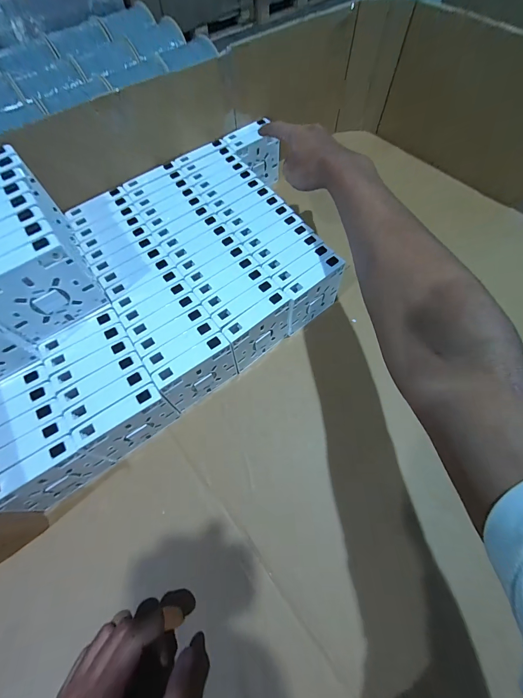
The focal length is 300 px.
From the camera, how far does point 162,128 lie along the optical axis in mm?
417

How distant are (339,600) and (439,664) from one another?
3.55 inches

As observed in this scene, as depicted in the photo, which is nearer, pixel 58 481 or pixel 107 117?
pixel 58 481

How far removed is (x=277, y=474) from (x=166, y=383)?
16.2cm

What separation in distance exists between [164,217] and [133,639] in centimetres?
44.3

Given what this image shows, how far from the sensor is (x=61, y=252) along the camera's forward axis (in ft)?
0.89

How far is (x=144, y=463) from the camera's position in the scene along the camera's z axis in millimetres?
344

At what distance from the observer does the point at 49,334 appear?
12.76 inches

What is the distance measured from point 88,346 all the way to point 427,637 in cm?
42.5

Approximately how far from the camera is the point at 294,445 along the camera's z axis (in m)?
0.35

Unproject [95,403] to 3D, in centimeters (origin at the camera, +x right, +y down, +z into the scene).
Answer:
(-16.2, 5.4, 29.3)

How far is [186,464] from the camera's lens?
348mm

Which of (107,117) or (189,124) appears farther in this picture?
(189,124)

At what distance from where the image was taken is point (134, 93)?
1.203ft

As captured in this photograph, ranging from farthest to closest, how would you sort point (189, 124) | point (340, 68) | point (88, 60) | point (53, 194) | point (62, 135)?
point (88, 60), point (340, 68), point (189, 124), point (53, 194), point (62, 135)

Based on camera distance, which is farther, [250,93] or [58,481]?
[250,93]

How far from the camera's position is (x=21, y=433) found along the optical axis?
28.0cm

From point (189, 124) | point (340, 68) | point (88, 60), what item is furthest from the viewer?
point (88, 60)

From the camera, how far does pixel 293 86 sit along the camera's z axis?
0.53 meters

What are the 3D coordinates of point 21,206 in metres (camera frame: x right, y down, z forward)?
(-0.224, -0.133, 0.282)

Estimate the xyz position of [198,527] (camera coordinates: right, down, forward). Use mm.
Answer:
(-67, 192, 320)

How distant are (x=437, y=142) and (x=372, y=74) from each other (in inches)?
6.53
